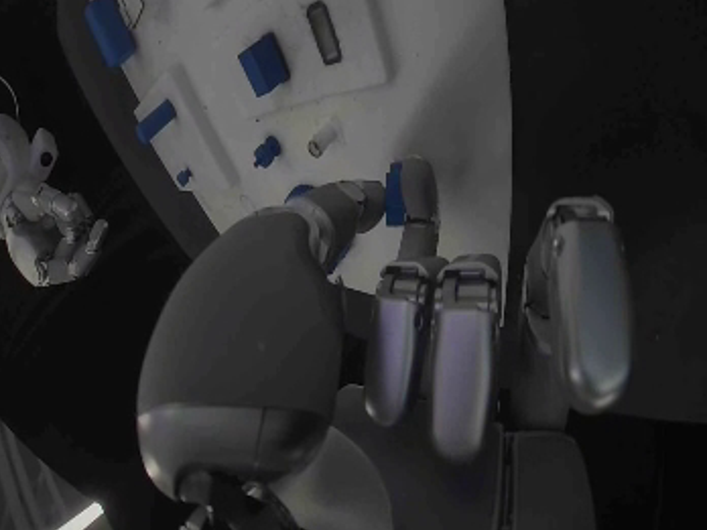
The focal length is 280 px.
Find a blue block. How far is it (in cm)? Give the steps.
Position in the image: (263, 61)
Endpoints: (254, 43), (276, 86)
Size in pixels = sqrt((276 - 254)^2 + (86 - 43)^2) = 48 px
Actual size ≈ 2.2 cm
Depth = focal length * actual size / size in pixels = 280 * 2.2 / 48 = 12.8 cm
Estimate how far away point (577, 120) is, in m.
0.094
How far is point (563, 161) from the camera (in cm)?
10.8
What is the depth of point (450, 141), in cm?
12.9
